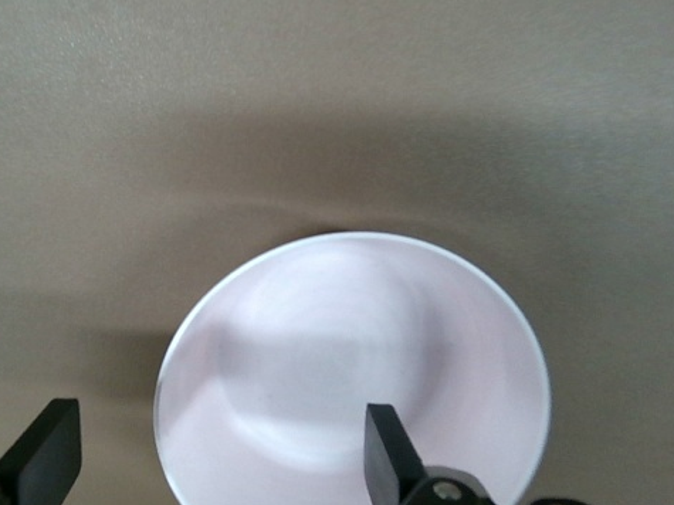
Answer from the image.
How far am I from the pink bowl near 352,383, measured at the fingertips in centimetres? Round it. Format: JSON

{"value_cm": 6}

